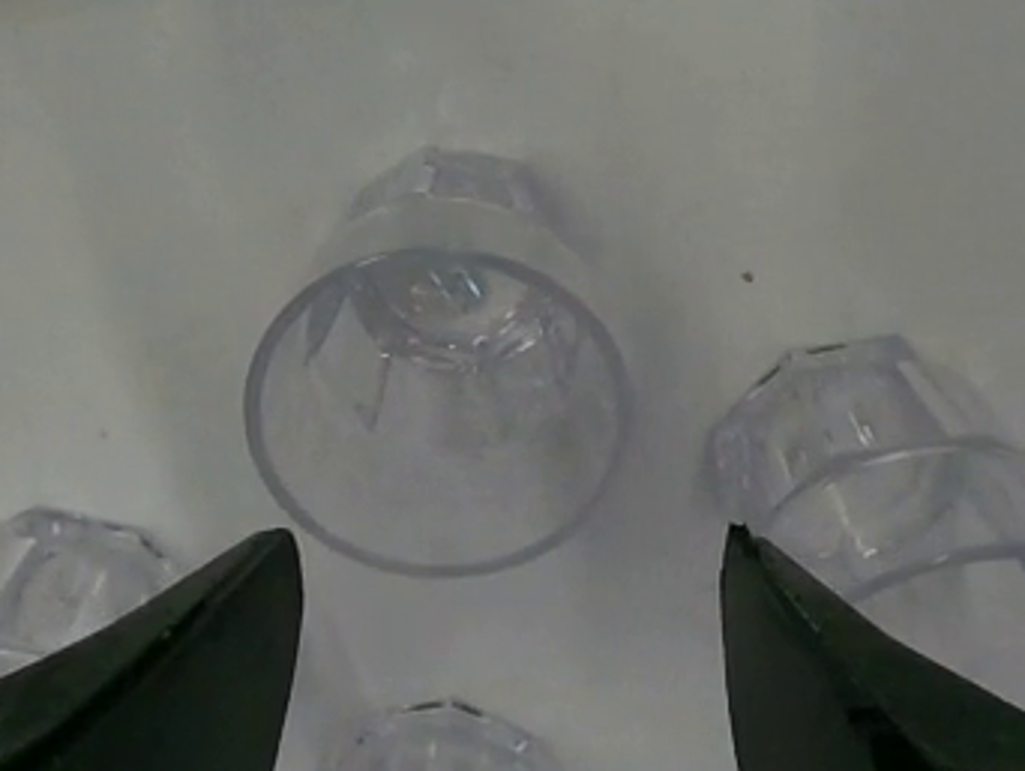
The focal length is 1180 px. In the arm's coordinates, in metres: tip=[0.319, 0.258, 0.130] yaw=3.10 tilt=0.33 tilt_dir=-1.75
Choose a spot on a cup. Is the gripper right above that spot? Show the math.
Cup: pixel (436, 391)
Going straight down, the gripper lands at: (504, 204)
Offset right in the image ≈ -0.017 m
Offset up in the image ≈ -0.045 m
Image right, in the arm's axes = (cos(yaw), sin(yaw)) = (cos(3.10), sin(3.10)) = (-0.999, 0.042)
Image up, in the arm's axes = (-sin(yaw), cos(yaw)) = (-0.042, -0.999)
Move = offset right · image right + offset up · image up = -0.017 · (-0.999, 0.042) + (-0.045) · (-0.042, -0.999) = (0.019, 0.044) m
New position = tip + move = (0.319, 0.258) + (0.019, 0.044) = (0.338, 0.302) m
Distance to move = √(0.019² + 0.044²) = 0.048 m
Lined up (within 0.02 m)? 0.048 ≥ 0.02, so no
